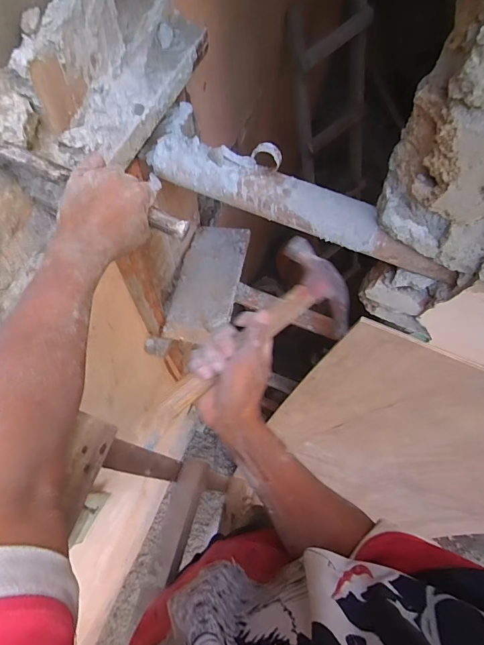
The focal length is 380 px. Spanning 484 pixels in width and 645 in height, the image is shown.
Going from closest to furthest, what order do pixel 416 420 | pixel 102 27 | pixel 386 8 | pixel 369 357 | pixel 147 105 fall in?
pixel 102 27
pixel 147 105
pixel 369 357
pixel 416 420
pixel 386 8

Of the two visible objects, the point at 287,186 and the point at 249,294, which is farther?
the point at 249,294

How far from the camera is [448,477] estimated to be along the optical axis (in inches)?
60.24

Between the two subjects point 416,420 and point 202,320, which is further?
point 416,420

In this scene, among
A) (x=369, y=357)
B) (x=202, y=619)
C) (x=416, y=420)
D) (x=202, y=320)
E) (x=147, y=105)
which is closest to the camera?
(x=202, y=619)

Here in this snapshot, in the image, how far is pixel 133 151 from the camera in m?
0.581

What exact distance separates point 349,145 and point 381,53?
597 mm

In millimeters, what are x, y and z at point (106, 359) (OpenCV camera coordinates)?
(-322, 87, 898)

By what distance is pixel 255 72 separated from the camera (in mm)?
1268

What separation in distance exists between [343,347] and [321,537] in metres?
0.569

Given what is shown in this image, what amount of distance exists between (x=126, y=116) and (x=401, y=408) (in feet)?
3.344

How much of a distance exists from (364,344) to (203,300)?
0.453m

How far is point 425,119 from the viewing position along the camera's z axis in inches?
17.29

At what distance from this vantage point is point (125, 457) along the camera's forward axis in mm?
530

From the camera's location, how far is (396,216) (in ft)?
1.773

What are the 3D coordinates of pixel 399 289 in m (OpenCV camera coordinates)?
(0.269, -0.056, 0.644)

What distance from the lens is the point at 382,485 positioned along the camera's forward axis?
1.979 m

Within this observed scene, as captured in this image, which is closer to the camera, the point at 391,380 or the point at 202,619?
the point at 202,619

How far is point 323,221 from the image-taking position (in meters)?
0.587

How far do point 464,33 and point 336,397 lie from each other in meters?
0.990

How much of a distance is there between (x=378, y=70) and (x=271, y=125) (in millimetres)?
648

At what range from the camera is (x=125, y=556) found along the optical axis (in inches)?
62.96

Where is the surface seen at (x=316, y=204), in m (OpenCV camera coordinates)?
(0.115, -0.183, 0.584)
